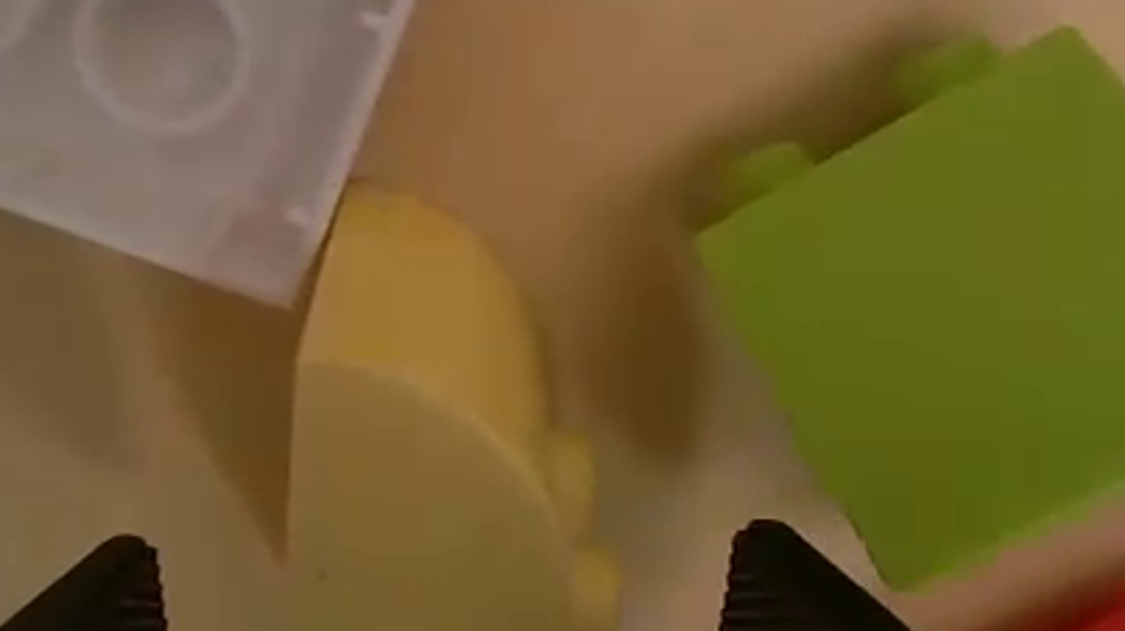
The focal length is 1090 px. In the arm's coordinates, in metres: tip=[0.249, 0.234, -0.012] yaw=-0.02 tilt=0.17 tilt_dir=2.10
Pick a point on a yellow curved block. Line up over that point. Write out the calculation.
Yellow curved block: at (422, 629)
Where the gripper would land: (448, 590)
Offset right in the image ≈ 0.000 m
Offset up in the image ≈ 0.011 m (as if seen from straight overhead; perspective puts the point's pixel below the landing spot)
Image right, in the arm's axes = (cos(yaw), sin(yaw)) = (cos(-0.02), sin(-0.02)) = (1.000, -0.020)
Image up, in the arm's axes = (-sin(yaw), cos(yaw)) = (0.020, 1.000)
Move = offset right * image right + offset up * image up = 0.000 * (1.000, -0.020) + 0.011 * (0.020, 1.000) = (0.000, 0.011) m
Goal = tip + move = (0.249, 0.234) + (0.000, 0.011) = (0.249, 0.245) m
Distance to move = sqrt(0.000^2 + 0.011^2) = 0.011 m
Lined up to begin with (within 0.02 m)? 0.011 < 0.02, so yes
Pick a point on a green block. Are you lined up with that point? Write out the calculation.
Green block: at (1034, 308)
Where the gripper would land: (448, 590)
Offset right in the image ≈ 0.041 m
Offset up in the image ≈ 0.031 m
Image right, in the arm's axes = (cos(yaw), sin(yaw)) = (cos(-0.02), sin(-0.02)) = (1.000, -0.020)
Image up, in the arm's axes = (-sin(yaw), cos(yaw)) = (0.020, 1.000)
Move = offset right * image right + offset up * image up = 0.041 * (1.000, -0.020) + 0.031 * (0.020, 1.000) = (0.042, 0.030) m
Goal = tip + move = (0.249, 0.234) + (0.042, 0.030) = (0.291, 0.264) m
Distance to move = sqrt(0.042^2 + 0.030^2) = 0.052 m
Lined up (within 0.02 m)? 0.052 >= 0.02, so no
